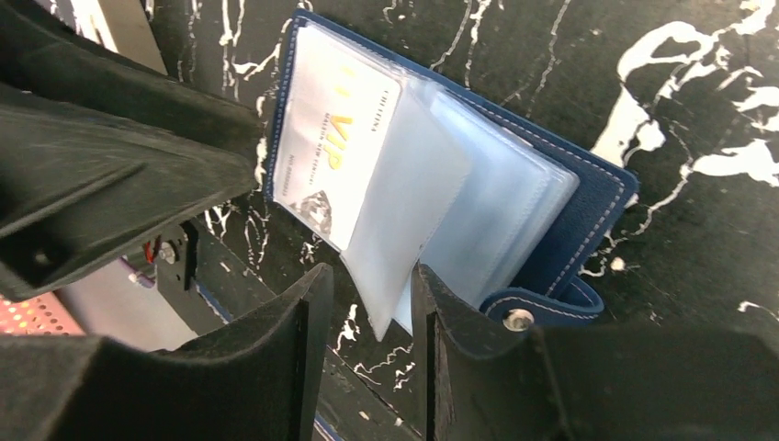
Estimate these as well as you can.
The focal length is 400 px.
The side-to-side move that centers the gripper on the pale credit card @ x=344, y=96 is 11 millimeters to the left.
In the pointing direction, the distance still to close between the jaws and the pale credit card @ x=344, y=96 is 69 millimeters.
